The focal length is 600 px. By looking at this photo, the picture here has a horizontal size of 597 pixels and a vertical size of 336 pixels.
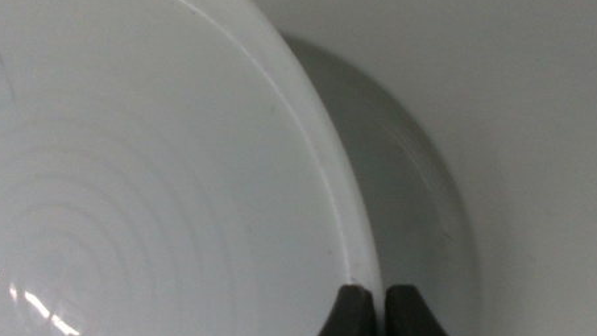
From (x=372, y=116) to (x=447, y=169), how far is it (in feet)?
0.100

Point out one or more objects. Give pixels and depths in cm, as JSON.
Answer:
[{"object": "grey bowl", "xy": [415, 204], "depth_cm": 19.5}, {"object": "white bowl", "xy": [119, 191], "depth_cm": 14.3}]

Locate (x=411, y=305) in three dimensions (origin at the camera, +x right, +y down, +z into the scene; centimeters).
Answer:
(2.0, 2.5, 10.5)

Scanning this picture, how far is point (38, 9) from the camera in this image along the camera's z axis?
5.81 inches

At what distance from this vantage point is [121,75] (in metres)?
0.142

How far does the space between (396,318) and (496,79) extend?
0.117 metres

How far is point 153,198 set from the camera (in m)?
0.140

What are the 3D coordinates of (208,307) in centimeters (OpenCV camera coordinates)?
(-2.0, 3.2, 13.8)

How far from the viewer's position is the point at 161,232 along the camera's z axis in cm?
14.0

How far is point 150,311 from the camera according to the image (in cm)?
14.2

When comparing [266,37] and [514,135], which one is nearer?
[514,135]

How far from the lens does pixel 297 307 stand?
0.133 metres

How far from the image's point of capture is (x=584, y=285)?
185 millimetres

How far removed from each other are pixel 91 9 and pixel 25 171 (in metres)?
0.042

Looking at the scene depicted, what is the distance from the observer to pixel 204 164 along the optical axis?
136 millimetres

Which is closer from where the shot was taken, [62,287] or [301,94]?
[62,287]
